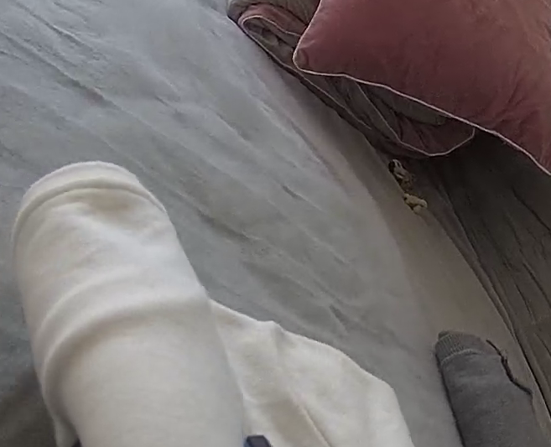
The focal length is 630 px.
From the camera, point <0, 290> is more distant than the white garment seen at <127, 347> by 8.4 cm.
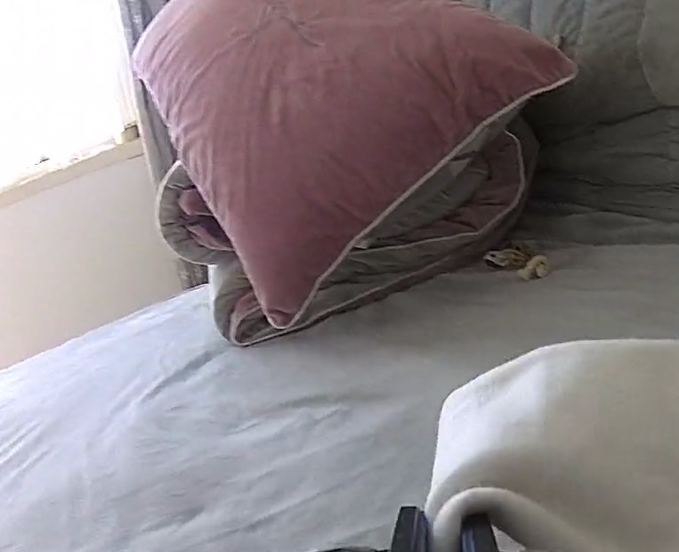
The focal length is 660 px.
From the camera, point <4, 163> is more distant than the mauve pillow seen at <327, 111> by 170.3 cm.
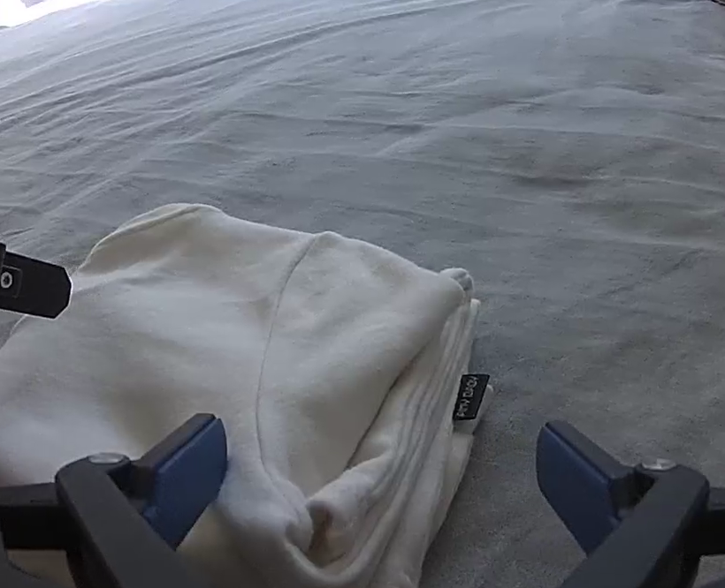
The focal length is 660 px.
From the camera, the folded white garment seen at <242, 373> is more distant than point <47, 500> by 9.5 cm.
